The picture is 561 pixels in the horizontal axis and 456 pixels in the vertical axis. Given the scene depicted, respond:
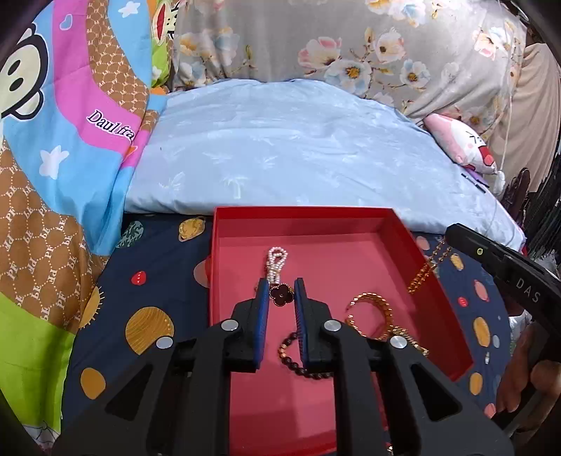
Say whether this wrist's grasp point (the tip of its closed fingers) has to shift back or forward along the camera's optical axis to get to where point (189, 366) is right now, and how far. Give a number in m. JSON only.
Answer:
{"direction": "back", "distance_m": 0.073}

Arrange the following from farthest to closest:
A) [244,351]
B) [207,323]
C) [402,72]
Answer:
[402,72] > [207,323] > [244,351]

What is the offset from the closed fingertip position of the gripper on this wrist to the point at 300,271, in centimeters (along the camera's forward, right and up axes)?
(11.1, 2.3, -1.5)

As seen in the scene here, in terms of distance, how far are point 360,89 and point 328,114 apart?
403 millimetres

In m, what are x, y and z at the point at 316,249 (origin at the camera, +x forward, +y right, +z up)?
(0.268, 0.045, -0.027)

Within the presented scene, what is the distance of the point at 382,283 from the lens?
24.4 centimetres

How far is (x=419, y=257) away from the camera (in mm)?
225

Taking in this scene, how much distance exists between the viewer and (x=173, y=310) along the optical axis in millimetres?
185

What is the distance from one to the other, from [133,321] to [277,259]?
0.176 metres

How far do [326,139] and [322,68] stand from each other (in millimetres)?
595

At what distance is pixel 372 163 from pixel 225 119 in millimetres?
348

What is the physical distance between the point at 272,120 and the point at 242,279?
0.413 metres

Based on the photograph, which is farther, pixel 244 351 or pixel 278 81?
pixel 278 81

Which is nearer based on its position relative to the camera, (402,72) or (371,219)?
(371,219)

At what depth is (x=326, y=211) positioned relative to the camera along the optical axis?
258 millimetres

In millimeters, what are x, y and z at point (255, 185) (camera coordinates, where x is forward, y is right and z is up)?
(288, -34, 57)

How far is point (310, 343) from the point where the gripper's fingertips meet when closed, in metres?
0.064

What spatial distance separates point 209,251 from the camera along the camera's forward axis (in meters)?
0.243

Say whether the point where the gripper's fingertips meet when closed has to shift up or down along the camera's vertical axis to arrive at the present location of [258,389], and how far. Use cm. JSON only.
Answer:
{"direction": "down", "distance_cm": 10.3}

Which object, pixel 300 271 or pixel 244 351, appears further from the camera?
pixel 300 271

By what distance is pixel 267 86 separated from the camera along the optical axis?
0.760 meters

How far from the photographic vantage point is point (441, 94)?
0.695 metres

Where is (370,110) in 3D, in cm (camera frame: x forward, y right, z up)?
(78.3, 39.1, 51.2)

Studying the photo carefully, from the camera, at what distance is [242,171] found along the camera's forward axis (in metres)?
0.306

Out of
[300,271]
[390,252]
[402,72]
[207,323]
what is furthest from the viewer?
[402,72]

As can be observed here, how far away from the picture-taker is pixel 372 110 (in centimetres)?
79.2

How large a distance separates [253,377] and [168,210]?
0.220 meters
